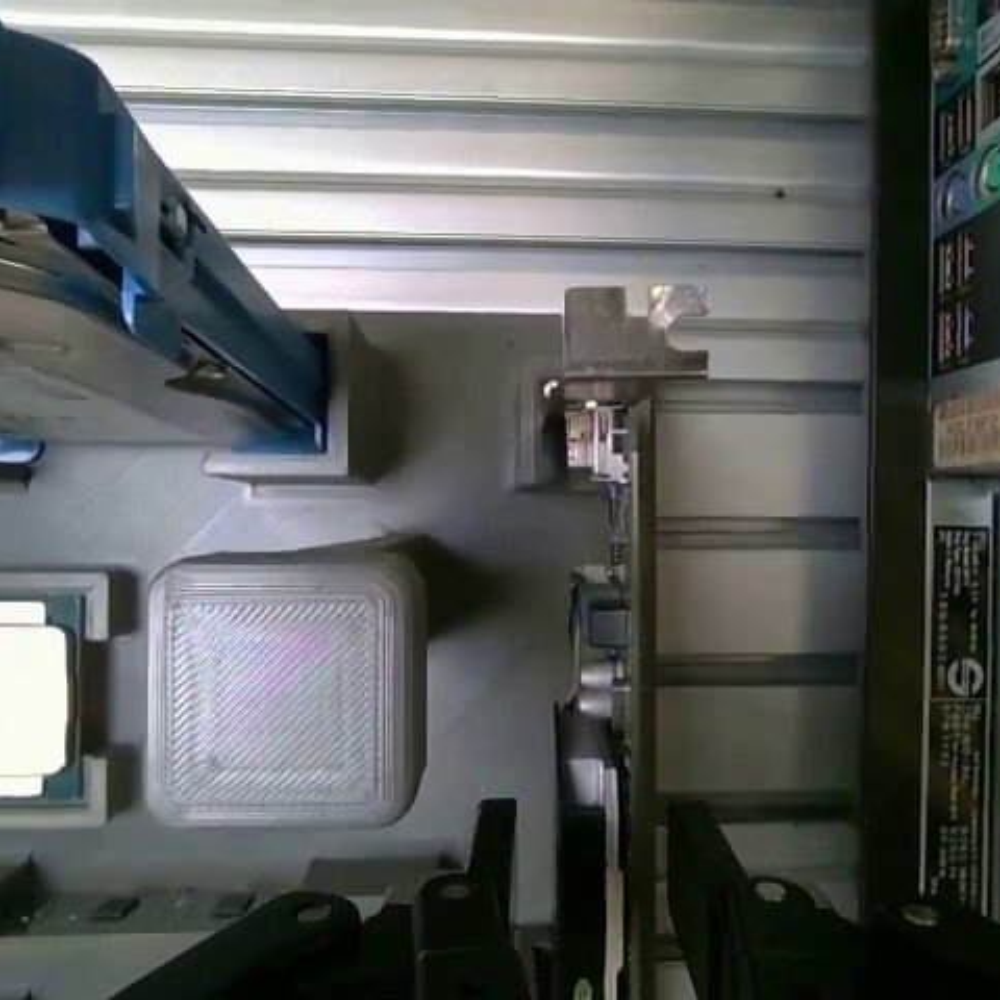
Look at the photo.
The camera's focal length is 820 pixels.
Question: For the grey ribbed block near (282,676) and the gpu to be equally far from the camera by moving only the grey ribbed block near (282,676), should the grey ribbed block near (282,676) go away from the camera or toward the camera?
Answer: Away from the camera.

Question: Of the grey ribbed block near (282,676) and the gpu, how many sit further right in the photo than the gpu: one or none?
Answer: None.

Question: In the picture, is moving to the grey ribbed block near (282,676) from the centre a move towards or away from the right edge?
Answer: Away from.

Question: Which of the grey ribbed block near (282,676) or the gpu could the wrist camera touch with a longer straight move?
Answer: The gpu.

